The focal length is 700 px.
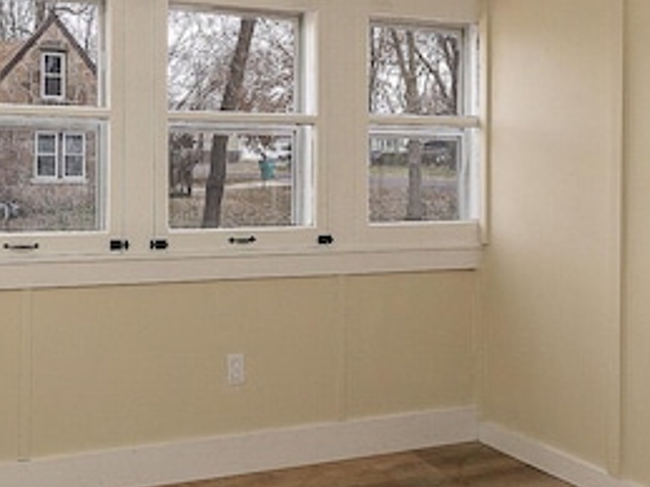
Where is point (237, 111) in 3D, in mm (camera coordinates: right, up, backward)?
(-387, 571, -2990)

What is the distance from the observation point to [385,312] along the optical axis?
11.4 ft

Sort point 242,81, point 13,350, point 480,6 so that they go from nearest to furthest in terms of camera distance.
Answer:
1. point 13,350
2. point 242,81
3. point 480,6

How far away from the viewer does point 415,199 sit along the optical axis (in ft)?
11.7

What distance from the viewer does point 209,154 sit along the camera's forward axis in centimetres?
297

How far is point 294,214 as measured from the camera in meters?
3.25

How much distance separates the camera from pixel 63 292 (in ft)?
8.58

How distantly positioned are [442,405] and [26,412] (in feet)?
6.54

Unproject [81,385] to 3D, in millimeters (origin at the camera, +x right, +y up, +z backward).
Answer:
(-963, -564, -2683)

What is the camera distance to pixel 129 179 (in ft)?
8.88

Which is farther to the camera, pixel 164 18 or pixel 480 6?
pixel 480 6

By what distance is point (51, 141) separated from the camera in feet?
8.36

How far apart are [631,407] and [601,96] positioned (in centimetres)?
121

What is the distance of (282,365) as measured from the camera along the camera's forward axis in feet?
10.5

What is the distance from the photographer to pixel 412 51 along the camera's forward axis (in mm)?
3510

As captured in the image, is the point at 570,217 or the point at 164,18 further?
the point at 570,217

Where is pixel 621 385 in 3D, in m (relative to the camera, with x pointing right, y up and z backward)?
(1.08, -0.52, -3.19)

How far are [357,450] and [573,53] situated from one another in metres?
1.95

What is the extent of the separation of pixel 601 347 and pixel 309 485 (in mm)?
1285

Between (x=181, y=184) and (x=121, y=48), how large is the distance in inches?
24.6

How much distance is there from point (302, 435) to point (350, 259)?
2.62ft

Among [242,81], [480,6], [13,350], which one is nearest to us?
[13,350]
